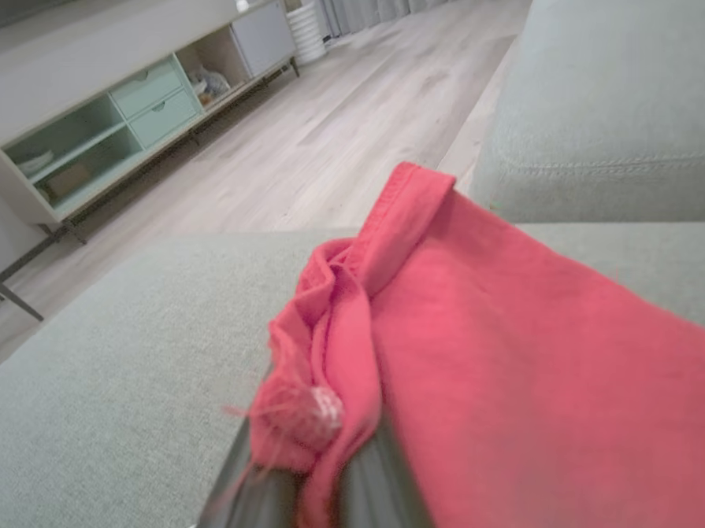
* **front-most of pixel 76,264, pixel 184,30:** pixel 76,264
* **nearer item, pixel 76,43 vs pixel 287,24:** pixel 76,43
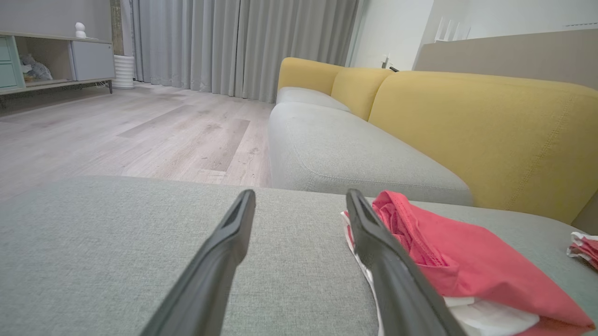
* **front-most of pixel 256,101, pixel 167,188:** pixel 167,188
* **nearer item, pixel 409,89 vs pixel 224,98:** pixel 409,89
